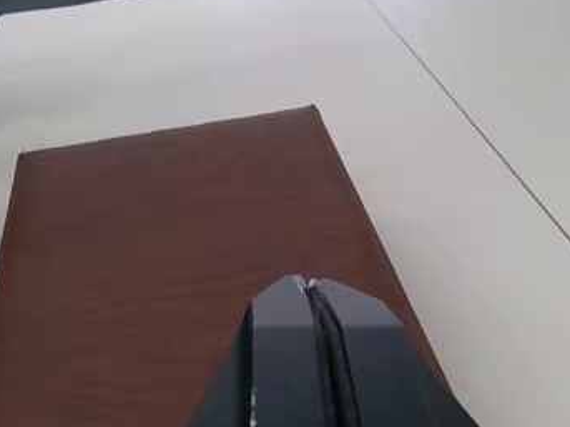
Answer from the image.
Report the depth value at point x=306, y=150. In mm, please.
328 mm.

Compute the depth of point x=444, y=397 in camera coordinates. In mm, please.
69 mm.

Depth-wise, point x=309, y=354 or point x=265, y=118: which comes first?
Point x=309, y=354.

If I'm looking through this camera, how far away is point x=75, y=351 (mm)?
235 mm.

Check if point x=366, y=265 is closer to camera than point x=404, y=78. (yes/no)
Yes.

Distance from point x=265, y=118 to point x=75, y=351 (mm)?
170 mm.

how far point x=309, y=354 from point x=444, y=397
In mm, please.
15 mm.

